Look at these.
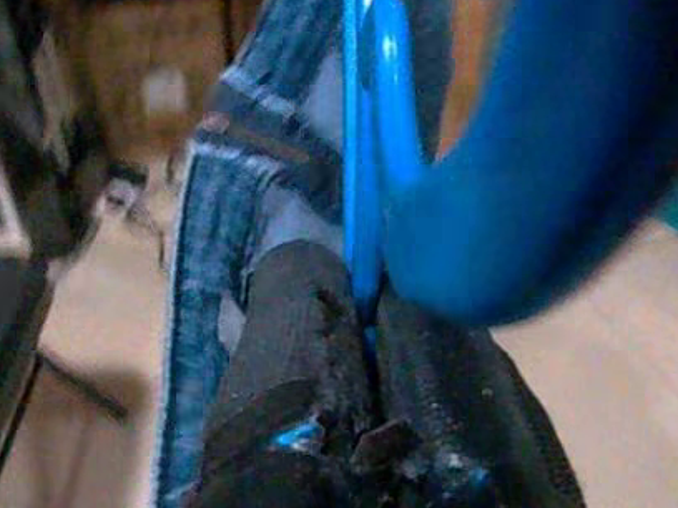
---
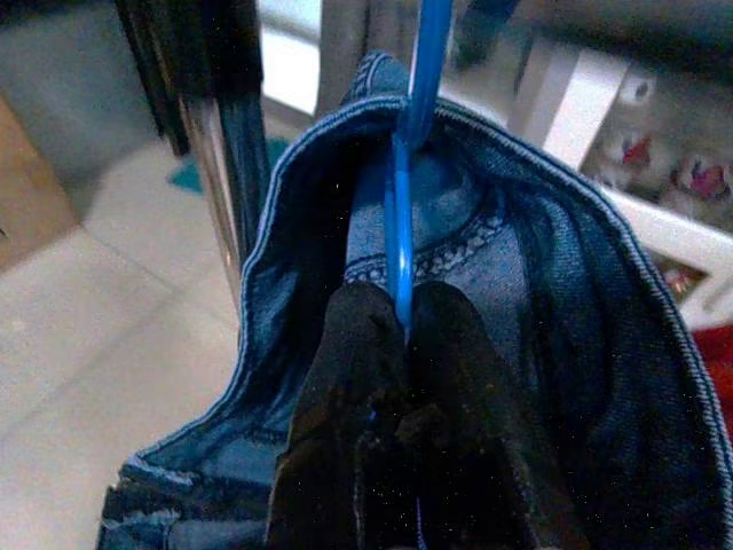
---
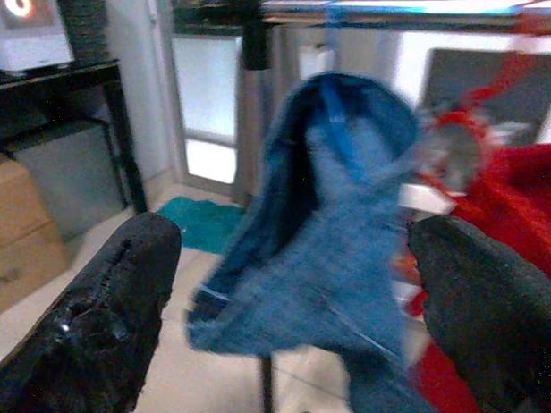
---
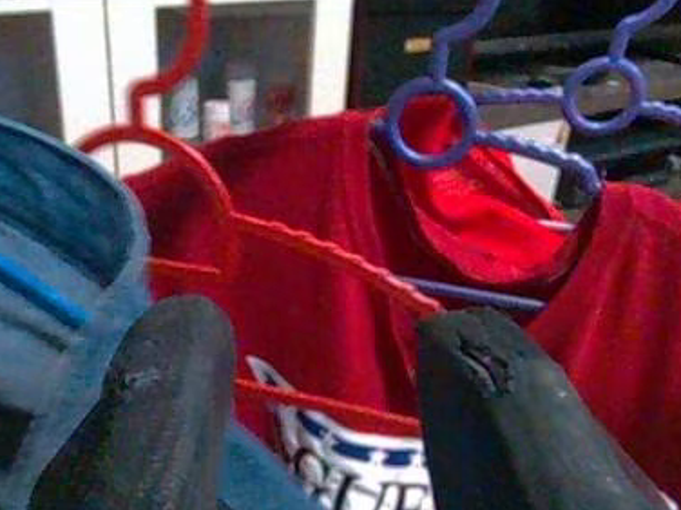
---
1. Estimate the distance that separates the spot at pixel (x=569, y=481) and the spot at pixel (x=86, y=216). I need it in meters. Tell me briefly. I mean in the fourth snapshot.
0.172 m
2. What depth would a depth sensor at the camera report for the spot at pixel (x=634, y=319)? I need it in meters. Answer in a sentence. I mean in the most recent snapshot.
The camera is 0.322 m from the spot at pixel (x=634, y=319).
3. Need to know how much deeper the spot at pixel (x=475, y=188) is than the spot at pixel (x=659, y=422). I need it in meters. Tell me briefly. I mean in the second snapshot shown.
Around 0.030 m deeper.
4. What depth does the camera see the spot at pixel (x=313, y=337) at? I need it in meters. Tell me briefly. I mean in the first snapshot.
Somewhere near 0.074 m.
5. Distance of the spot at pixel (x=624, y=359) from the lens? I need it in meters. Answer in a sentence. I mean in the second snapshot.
It's about 0.088 m away.
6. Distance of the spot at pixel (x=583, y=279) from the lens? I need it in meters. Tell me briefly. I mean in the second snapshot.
Looks like 0.096 m.
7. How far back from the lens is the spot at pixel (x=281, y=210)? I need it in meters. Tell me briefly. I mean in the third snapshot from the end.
Depth: 0.112 m.
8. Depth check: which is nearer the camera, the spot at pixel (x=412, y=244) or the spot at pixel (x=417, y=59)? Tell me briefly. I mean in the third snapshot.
The spot at pixel (x=412, y=244).
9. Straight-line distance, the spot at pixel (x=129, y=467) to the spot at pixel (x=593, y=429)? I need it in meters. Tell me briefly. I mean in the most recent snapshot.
Estimated: 0.043 m.
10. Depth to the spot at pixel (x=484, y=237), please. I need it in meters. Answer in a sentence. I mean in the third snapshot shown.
The spot at pixel (x=484, y=237) sits about 0.082 m away.
